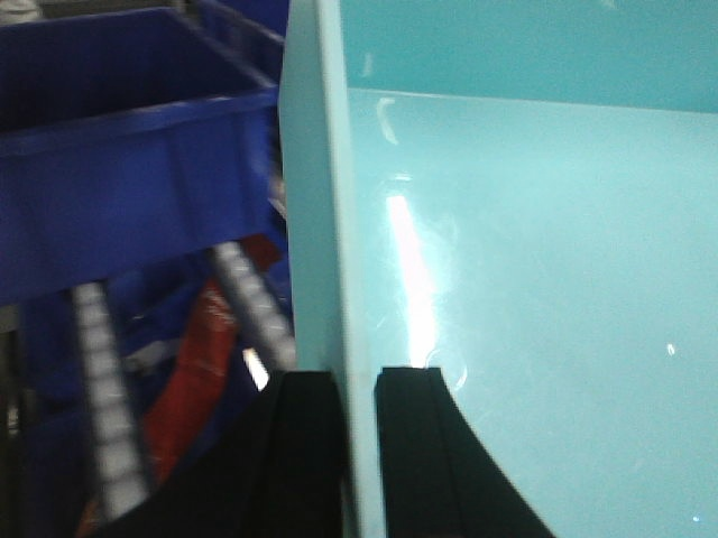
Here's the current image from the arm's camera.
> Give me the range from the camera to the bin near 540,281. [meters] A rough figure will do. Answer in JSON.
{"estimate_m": 0.22}
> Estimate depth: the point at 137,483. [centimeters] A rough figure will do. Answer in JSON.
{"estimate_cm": 41}
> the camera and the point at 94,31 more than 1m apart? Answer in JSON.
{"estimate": false}
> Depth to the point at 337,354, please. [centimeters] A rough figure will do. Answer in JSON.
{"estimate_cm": 12}
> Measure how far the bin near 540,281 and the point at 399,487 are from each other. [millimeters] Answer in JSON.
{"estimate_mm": 162}
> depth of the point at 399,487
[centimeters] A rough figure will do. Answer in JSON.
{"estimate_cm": 8}
